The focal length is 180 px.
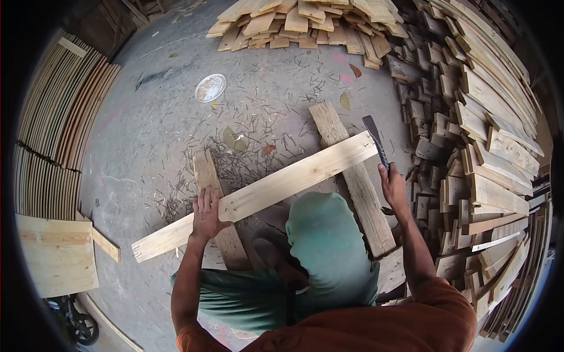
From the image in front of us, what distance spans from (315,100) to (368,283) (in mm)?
763

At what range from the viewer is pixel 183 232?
0.584m

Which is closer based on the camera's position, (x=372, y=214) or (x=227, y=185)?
(x=372, y=214)

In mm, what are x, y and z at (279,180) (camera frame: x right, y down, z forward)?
(-34, 12, 589)

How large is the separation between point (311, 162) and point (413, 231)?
0.386 metres

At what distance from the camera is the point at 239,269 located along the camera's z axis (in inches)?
21.95

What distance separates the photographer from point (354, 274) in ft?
0.768

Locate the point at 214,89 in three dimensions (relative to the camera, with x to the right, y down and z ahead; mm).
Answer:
(-405, -469, 825)

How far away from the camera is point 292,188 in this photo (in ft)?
1.930

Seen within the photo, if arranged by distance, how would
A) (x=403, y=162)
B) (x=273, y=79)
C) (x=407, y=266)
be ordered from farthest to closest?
(x=273, y=79) → (x=403, y=162) → (x=407, y=266)

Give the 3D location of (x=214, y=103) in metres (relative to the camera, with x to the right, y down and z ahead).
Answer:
(-0.393, -0.379, 0.824)

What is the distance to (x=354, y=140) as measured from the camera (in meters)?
0.615

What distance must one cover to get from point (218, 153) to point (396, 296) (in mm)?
1001

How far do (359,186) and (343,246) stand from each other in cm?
44.6

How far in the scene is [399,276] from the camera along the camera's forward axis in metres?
0.521

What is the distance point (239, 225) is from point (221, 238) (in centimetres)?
11.3

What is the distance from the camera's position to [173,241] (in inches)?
22.87

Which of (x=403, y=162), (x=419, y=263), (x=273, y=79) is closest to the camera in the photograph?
(x=419, y=263)

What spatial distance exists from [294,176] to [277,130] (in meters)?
0.272

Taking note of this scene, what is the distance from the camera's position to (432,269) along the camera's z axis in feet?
0.990

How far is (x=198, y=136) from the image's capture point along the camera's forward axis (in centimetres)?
78.5

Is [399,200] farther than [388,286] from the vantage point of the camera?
No
